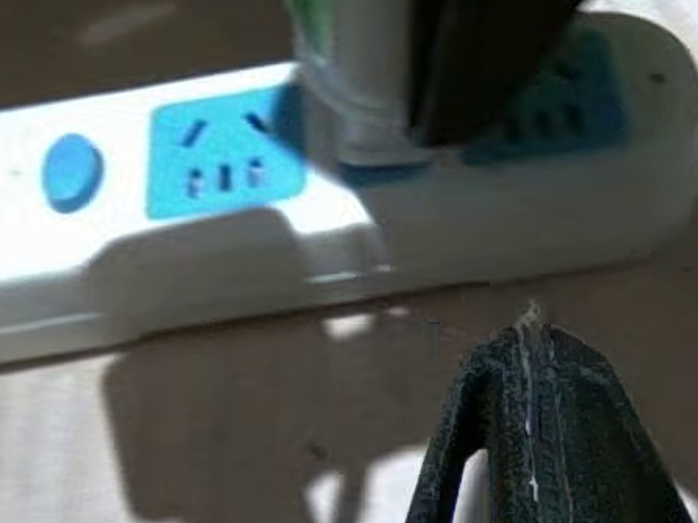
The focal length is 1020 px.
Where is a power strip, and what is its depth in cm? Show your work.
Pixel: (136, 212)
Edges: (301, 90), (337, 303)
Size in the image = √((337 − 301)² + (303 − 90)²) = 216 px
Real size ≈ 4.5 cm
Depth = focal length × real size ÷ size in the image = 1020 × 4.5 ÷ 216 = 21.2 cm
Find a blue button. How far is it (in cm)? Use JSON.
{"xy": [74, 165], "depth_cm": 21.0}
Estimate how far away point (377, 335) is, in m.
0.220
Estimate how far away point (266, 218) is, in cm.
20.2
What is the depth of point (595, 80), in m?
0.204
